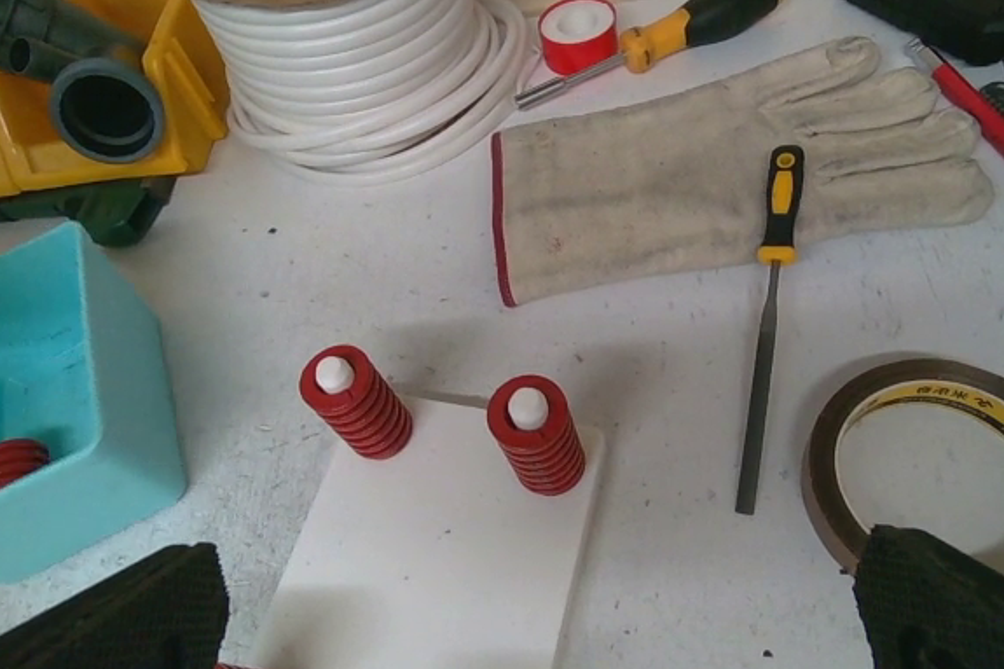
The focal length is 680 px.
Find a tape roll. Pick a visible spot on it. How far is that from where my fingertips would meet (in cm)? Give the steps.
Where the fingertips would meet: pixel (527, 570), depth ≈ 9.6 cm
Tape roll: pixel (578, 28), depth ≈ 43.3 cm
Ahead = object depth − fingertip depth = 43.3 − 9.6 = 33.7 cm
Right of the fingertips ≈ 3.6 cm
Down from the fingertips ≈ -23.0 cm
Total distance = √(ahead² + right² + down²) = √(33.7² + 3.6² + (-23.0)²) = 41.0 cm
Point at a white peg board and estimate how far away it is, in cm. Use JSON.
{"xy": [414, 619], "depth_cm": 26.5}
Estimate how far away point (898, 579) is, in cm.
8.3
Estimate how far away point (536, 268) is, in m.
0.345
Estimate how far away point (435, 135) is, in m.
0.414
